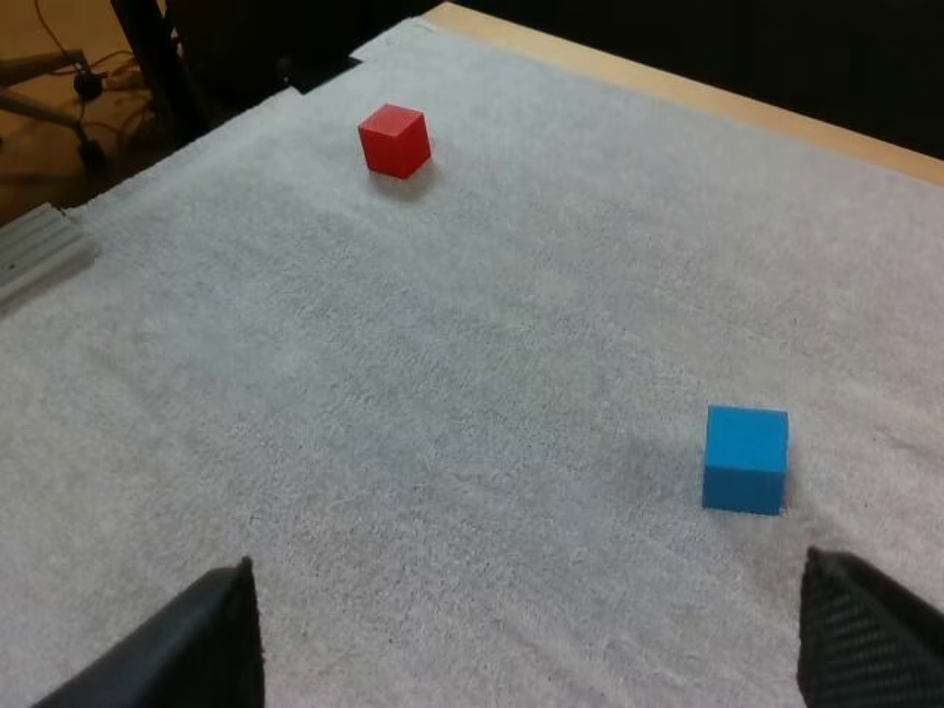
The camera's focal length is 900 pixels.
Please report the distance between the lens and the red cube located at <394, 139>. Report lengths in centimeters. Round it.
Roughly 70 cm.

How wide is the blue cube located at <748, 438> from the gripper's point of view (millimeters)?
Roughly 39 mm.

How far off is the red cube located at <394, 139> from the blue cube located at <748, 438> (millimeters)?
Roughly 379 mm.

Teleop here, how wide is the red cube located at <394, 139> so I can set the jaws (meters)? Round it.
Roughly 0.05 m.

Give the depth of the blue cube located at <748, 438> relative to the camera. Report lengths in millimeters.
Roughly 467 mm.

